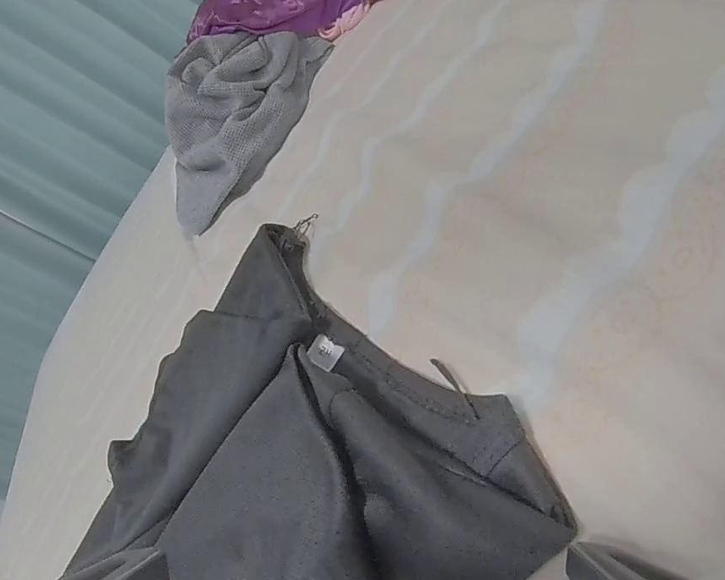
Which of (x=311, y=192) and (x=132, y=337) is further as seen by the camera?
(x=132, y=337)

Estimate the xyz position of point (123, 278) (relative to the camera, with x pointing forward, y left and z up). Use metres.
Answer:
(0.692, 0.406, 0.027)

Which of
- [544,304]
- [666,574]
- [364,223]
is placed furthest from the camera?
[364,223]

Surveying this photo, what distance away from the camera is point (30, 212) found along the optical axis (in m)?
1.401

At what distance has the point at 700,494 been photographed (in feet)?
0.245

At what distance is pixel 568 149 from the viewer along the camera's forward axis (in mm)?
151

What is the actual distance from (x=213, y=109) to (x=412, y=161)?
25.4 cm

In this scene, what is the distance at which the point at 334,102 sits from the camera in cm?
34.7

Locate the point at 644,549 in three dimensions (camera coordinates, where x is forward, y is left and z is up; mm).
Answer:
(77, -63, -56)

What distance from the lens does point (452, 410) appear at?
0.433ft

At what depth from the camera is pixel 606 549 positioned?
80mm

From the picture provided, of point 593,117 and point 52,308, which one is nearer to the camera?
point 593,117

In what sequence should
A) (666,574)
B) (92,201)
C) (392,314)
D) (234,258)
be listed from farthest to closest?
(92,201) → (234,258) → (392,314) → (666,574)

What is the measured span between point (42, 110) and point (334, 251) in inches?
64.09

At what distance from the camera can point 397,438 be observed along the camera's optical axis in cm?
13.4

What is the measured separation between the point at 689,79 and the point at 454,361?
131 mm

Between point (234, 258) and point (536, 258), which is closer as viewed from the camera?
point (536, 258)

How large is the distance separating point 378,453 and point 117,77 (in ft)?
5.473

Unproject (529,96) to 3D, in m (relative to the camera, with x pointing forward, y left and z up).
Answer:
(0.181, -0.073, 0.086)

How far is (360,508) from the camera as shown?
12.6 cm

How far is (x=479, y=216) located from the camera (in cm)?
16.7

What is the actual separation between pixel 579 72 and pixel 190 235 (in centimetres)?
39.9

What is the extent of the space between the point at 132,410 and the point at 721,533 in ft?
1.302
